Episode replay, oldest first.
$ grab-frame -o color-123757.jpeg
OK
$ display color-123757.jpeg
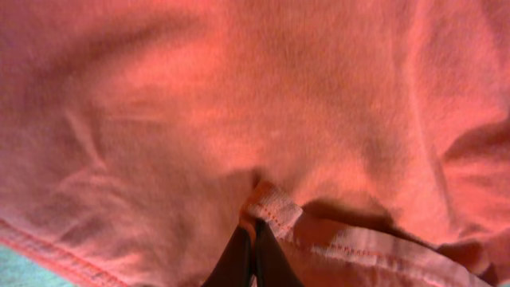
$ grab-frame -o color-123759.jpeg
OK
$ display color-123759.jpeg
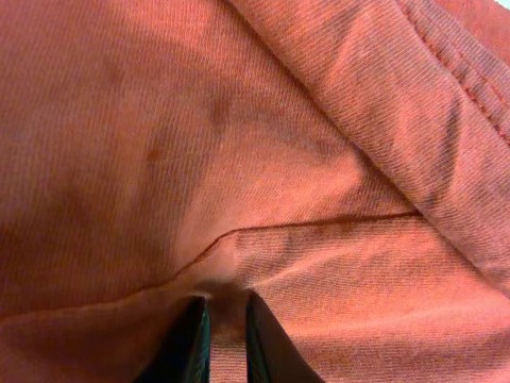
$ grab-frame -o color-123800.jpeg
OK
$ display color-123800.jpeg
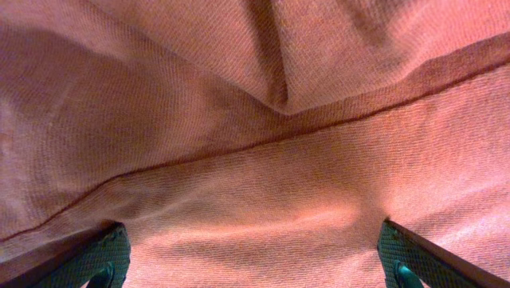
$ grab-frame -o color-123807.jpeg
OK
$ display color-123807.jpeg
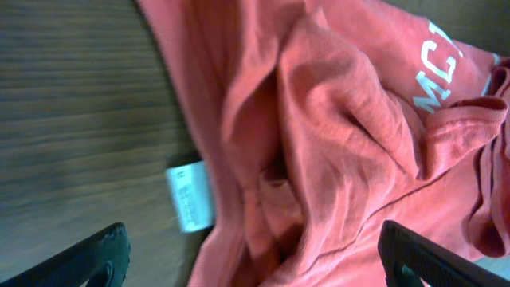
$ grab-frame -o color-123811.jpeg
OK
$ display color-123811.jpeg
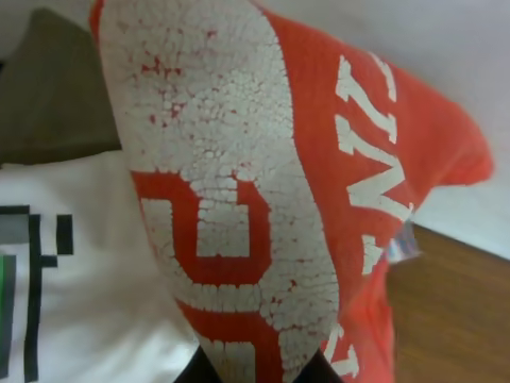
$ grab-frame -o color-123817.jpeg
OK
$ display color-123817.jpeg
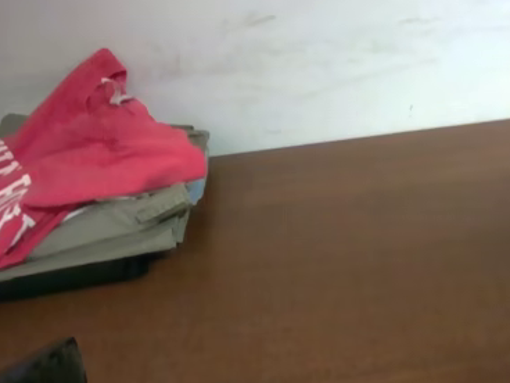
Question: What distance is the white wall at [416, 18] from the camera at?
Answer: 539 mm

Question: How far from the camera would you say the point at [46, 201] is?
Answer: 423 mm

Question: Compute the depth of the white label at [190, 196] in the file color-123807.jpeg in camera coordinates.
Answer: 129 mm

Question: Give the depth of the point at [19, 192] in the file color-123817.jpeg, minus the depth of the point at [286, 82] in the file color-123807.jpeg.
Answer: 303 mm

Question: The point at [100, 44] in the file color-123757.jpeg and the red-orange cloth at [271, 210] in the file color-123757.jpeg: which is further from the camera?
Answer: the red-orange cloth at [271, 210] in the file color-123757.jpeg

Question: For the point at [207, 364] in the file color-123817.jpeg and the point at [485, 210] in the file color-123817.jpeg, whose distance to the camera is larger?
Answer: the point at [485, 210] in the file color-123817.jpeg

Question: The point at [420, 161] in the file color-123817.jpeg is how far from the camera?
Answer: 524 mm

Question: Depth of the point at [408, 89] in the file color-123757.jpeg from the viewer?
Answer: 94 mm

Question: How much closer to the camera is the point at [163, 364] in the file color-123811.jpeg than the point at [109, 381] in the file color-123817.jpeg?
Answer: 114 mm

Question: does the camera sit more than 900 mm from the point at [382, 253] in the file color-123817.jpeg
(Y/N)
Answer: N

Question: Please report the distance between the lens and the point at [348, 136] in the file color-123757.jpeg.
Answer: 98 mm

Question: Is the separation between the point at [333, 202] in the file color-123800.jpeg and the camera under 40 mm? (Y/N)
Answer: N

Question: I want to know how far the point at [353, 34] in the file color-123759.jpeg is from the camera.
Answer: 84 mm

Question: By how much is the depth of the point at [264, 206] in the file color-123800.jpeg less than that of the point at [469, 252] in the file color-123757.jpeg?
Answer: 54 mm

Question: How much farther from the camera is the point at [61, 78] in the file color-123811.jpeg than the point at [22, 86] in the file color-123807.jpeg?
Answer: 147 mm

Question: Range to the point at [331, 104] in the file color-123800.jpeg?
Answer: 83 mm

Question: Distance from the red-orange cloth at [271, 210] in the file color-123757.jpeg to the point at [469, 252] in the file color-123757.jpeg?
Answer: 127 mm

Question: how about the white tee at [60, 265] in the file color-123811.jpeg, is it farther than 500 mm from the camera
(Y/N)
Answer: N

